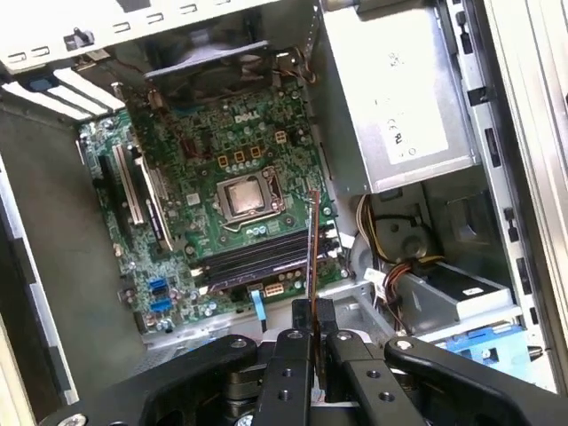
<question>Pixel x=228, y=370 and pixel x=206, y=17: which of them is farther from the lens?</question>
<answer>Pixel x=206, y=17.</answer>
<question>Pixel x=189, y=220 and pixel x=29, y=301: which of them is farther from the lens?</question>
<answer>Pixel x=189, y=220.</answer>
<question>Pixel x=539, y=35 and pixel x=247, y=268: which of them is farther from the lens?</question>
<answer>Pixel x=247, y=268.</answer>
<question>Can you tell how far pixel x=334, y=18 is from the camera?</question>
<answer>239 mm.</answer>
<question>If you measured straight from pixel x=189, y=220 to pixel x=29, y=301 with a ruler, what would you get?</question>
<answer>175 mm.</answer>
